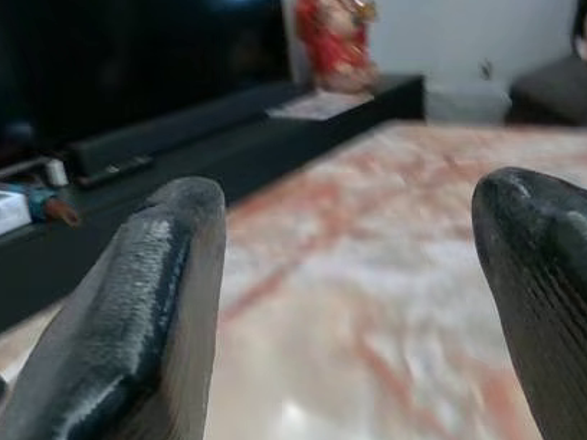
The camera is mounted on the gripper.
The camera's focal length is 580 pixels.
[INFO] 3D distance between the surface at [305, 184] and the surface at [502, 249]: 0.57 m
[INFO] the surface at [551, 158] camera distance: 0.63 m
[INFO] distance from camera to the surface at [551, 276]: 0.07 m
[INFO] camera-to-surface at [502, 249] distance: 0.08 m
